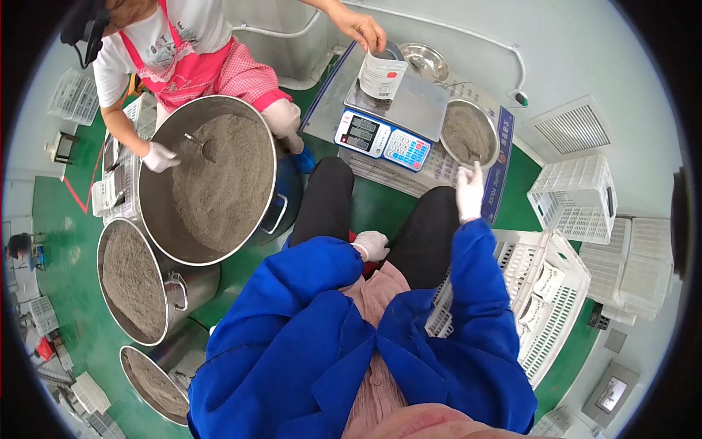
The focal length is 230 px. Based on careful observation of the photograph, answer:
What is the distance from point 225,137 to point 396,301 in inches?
29.75

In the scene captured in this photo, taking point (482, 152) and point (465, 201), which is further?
point (482, 152)

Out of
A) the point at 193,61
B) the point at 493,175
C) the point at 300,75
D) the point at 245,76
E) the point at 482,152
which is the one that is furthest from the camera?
the point at 300,75

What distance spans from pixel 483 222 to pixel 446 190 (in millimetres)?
203

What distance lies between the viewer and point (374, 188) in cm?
105.9

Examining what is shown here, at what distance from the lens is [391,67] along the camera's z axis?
387mm

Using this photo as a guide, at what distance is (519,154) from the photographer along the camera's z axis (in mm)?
1133

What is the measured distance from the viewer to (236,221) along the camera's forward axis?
75.7 centimetres

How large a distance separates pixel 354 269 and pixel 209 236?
617 millimetres

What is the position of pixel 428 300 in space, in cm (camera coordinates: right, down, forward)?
(21.1, 20.0, 53.0)

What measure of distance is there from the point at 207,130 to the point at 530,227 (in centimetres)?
190.0

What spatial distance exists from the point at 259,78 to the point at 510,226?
1.525m

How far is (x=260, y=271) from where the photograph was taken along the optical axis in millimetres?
387

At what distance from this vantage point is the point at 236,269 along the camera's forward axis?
1004mm

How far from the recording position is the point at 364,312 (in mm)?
418

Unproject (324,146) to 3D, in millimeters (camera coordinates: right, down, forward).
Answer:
(-115, -414, 1158)

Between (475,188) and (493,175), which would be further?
(493,175)

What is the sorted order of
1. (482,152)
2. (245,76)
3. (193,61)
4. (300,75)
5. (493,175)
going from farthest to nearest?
(300,75) > (493,175) > (482,152) > (245,76) > (193,61)

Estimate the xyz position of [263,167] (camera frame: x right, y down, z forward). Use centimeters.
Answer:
(-28.7, -19.5, 72.1)

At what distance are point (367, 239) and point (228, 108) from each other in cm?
61.4

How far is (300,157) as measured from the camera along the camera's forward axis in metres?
0.953

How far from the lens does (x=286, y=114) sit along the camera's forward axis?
1.850 ft
